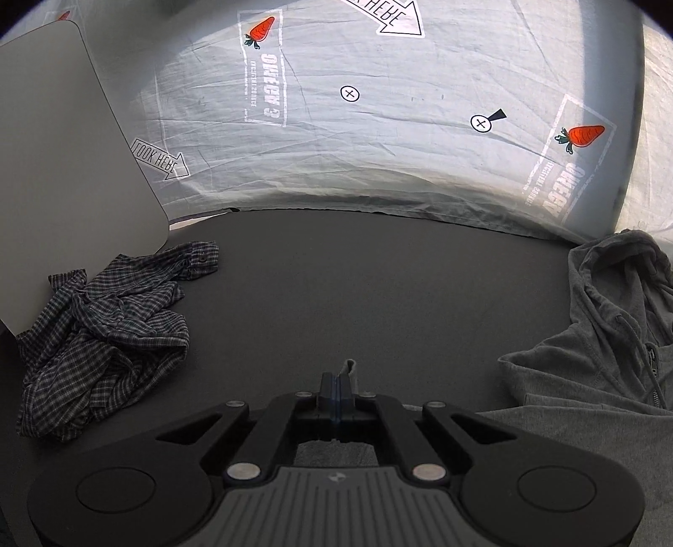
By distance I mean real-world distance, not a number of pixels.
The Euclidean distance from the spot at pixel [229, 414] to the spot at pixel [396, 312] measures 27 cm.
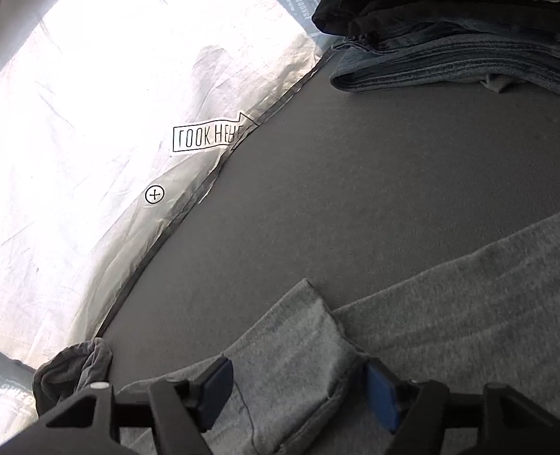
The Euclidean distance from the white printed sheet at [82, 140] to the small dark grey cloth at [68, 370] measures 34 cm.
